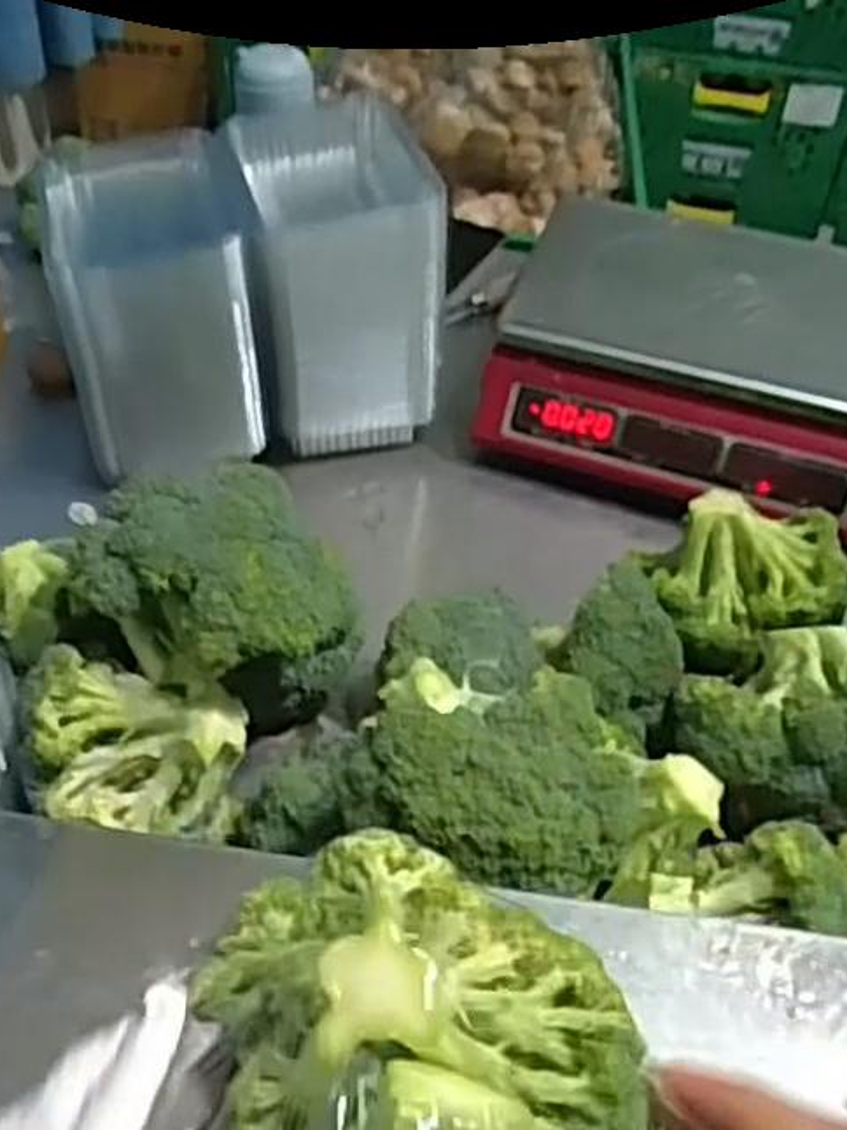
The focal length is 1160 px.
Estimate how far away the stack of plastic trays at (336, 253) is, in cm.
87.2
